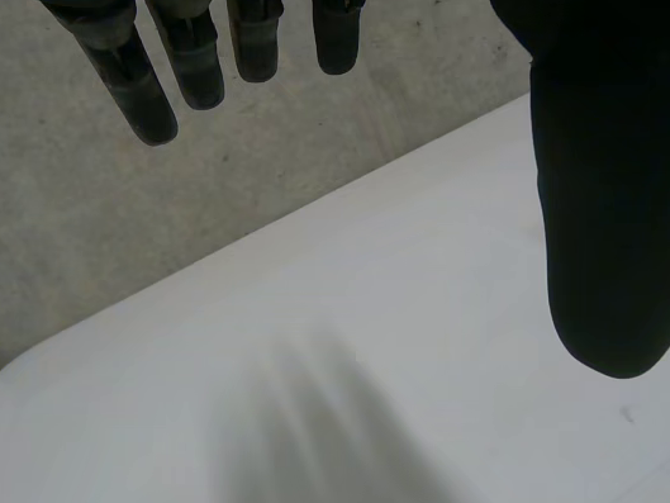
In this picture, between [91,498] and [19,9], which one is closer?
[91,498]

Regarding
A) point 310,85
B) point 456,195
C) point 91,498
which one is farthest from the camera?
point 310,85

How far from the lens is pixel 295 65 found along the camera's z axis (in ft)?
2.051

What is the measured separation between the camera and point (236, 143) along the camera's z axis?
626 millimetres

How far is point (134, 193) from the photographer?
0.603m

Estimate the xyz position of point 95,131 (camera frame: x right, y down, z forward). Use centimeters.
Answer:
(-26.9, -13.6, 57.3)

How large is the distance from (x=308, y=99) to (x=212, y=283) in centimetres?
26.3

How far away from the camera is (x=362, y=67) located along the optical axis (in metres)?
0.653

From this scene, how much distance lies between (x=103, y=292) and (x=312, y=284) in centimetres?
29.7

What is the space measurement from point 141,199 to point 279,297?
24.1 cm

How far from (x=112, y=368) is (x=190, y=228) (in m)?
0.210

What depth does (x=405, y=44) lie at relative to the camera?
66.4 centimetres

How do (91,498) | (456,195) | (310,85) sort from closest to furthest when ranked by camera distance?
(91,498), (456,195), (310,85)

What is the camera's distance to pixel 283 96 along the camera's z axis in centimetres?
63.0

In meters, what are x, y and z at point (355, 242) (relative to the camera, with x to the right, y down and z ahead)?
(0.022, -0.009, 0.523)

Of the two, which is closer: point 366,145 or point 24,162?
point 24,162

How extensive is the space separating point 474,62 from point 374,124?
176 mm

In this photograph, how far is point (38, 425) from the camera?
0.436 m

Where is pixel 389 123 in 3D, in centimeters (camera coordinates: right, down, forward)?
(7.5, -17.6, 68.5)

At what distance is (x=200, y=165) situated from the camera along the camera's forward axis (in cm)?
61.9

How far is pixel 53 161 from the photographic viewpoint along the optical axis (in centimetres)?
56.7

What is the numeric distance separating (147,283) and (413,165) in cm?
37.1
